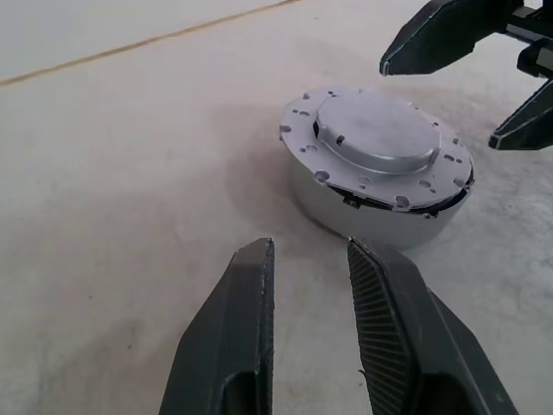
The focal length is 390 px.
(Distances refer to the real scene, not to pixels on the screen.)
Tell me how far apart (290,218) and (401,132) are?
72 millimetres

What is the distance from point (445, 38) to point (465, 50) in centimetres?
1.7

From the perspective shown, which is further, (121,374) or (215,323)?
(121,374)

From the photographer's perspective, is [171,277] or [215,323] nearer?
[215,323]

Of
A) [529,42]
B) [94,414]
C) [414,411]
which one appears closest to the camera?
[414,411]

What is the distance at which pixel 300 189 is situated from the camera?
196mm

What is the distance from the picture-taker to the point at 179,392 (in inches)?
2.25

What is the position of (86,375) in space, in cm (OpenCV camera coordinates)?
(-7.0, 6.2, 14.3)

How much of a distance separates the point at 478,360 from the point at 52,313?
0.511 ft

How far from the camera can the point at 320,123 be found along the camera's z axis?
0.195m

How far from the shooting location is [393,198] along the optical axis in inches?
6.90

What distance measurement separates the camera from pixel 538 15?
171mm

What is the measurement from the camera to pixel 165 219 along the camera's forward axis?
19.6 centimetres

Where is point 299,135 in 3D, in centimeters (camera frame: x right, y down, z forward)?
(1.2, -3.6, 19.6)

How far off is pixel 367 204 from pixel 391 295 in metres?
0.110

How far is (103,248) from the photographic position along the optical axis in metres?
0.180

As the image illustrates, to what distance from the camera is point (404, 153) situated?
0.186m

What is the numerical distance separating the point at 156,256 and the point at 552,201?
0.245 meters

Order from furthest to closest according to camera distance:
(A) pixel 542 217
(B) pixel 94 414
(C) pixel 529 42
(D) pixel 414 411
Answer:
(A) pixel 542 217 > (C) pixel 529 42 > (B) pixel 94 414 > (D) pixel 414 411

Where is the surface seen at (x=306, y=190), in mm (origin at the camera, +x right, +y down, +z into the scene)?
(15, -8, 192)

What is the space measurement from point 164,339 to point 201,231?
0.189 feet

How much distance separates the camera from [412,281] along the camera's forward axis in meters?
0.073
